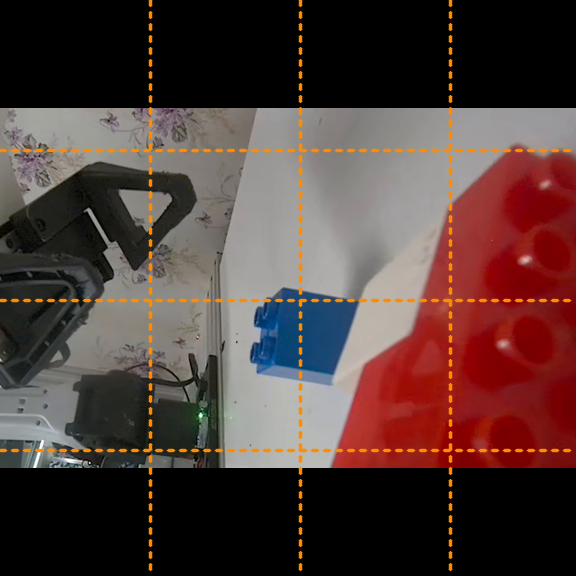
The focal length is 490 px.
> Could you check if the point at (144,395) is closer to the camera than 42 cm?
No.
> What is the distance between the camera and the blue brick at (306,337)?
19.8 cm.
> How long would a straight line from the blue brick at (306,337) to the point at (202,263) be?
66.8 cm.
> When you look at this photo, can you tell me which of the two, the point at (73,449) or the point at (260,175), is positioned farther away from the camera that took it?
The point at (260,175).
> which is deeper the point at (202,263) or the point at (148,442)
The point at (202,263).
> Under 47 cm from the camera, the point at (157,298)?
No.
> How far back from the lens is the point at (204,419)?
55.9 cm.
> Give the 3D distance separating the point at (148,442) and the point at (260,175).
31.2 cm.
